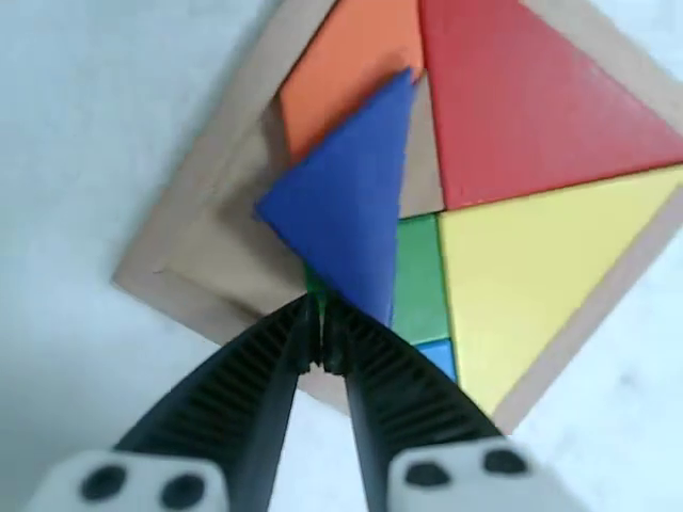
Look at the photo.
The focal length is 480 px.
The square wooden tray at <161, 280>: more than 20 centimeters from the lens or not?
Nope.
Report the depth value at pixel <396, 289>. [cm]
Close to 12.5 centimeters.
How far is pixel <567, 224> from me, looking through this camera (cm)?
About 12.5 centimeters.
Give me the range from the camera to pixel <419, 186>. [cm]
Around 12.0 centimeters.
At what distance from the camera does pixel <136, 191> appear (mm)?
Roughly 123 millimeters.
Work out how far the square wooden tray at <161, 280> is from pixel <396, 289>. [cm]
roughly 6.1 centimeters
